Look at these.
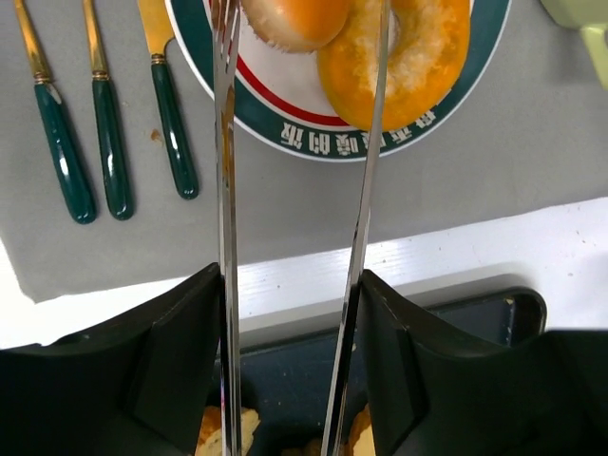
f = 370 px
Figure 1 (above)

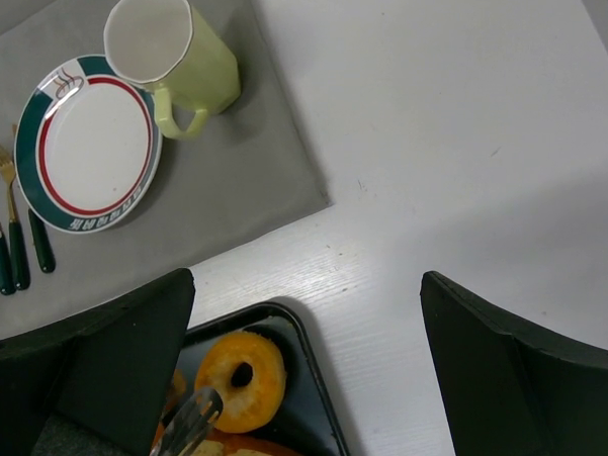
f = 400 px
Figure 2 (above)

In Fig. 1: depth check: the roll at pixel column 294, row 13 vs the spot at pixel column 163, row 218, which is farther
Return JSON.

{"value": "spot at pixel column 163, row 218"}

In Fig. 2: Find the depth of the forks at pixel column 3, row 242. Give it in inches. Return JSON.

{"value_in": 20}

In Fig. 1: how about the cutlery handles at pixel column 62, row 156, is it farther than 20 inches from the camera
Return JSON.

{"value": false}

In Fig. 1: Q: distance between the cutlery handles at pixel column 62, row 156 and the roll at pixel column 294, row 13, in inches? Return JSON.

{"value_in": 6}

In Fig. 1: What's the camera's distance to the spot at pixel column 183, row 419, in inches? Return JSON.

{"value_in": 4}

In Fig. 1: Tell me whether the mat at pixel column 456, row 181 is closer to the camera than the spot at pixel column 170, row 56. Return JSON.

{"value": false}

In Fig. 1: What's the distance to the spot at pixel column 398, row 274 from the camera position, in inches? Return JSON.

{"value_in": 12}

